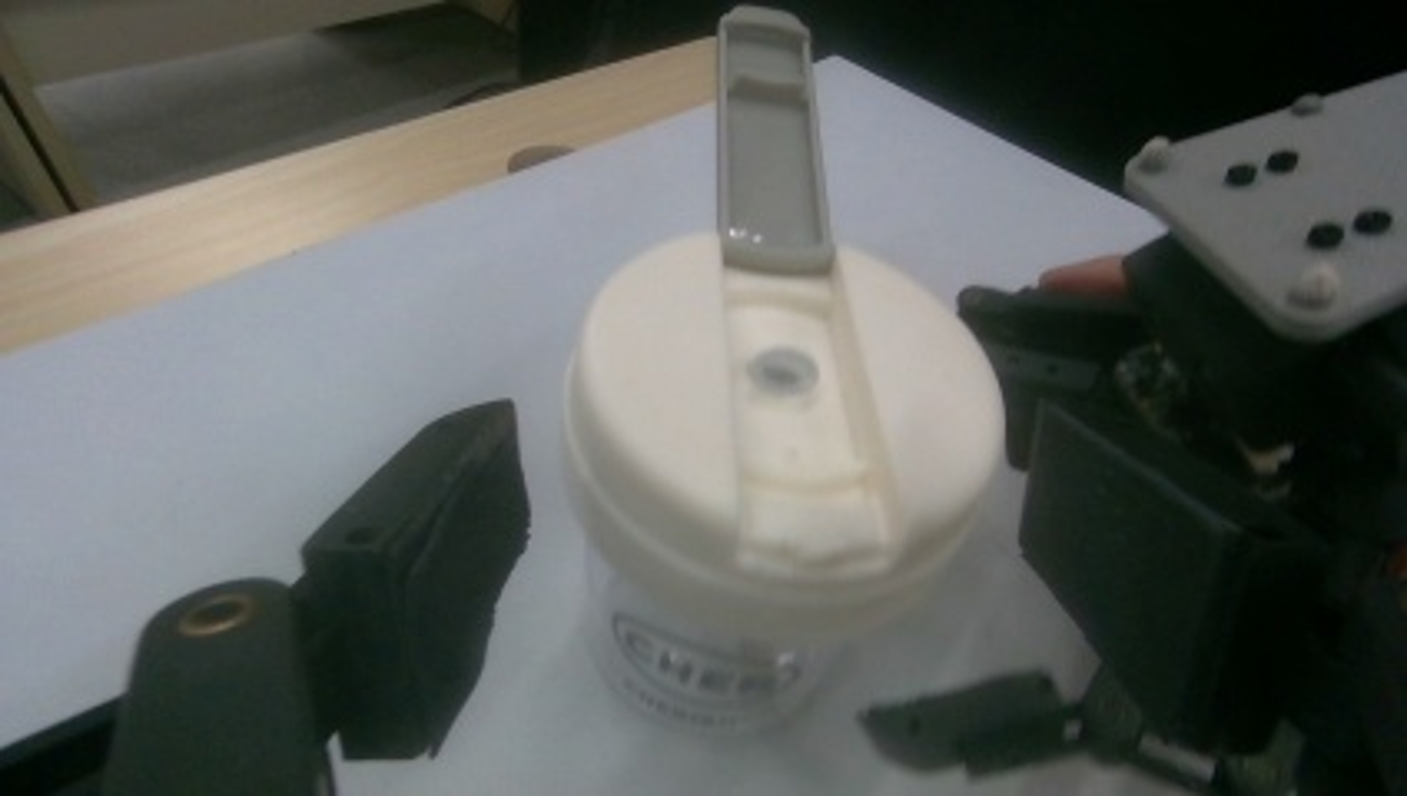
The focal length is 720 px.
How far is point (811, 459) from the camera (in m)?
0.115
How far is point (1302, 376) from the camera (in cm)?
12.0
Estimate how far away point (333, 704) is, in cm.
6.7
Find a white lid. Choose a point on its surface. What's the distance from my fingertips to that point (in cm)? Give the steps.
Where the fingertips would meet: pixel (765, 446), depth ~ 11.4 cm
White lid: pixel (784, 399), depth ~ 12.5 cm
Forward = object depth - fingertip depth = 12.5 - 11.4 = 1.1 cm
Right of the fingertips ~ 0.4 cm
Down from the fingertips ~ -0.7 cm
Straight-line distance = sqrt(forward**2 + right**2 + down**2) = sqrt(1.1**2 + 0.4**2 + (-0.7)**2) = 1.4 cm
